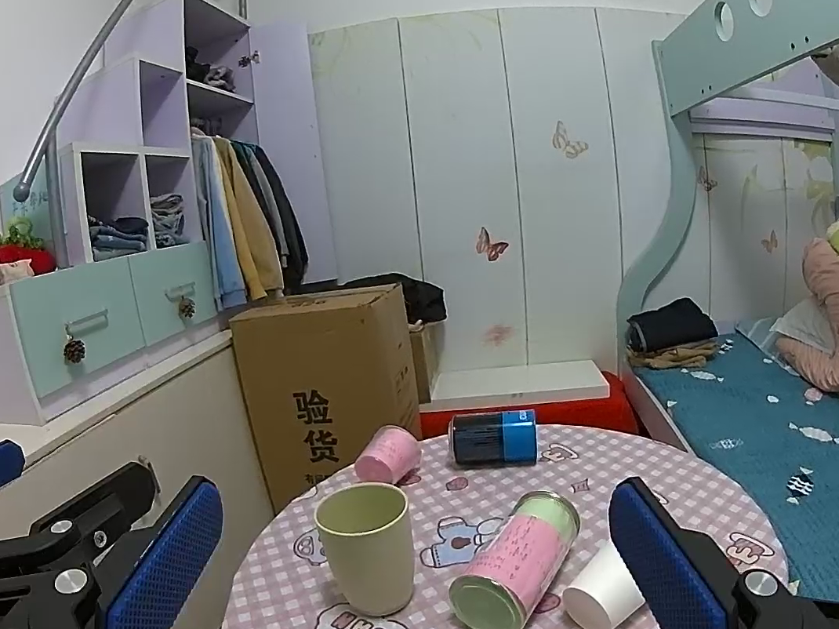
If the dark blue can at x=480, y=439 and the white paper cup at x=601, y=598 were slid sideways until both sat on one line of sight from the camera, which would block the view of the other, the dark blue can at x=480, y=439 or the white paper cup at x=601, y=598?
the white paper cup
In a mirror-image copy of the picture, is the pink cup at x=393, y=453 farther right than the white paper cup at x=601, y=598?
yes
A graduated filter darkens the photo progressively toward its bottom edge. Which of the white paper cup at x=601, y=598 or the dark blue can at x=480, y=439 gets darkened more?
the white paper cup
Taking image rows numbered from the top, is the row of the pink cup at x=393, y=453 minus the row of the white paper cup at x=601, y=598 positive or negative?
negative
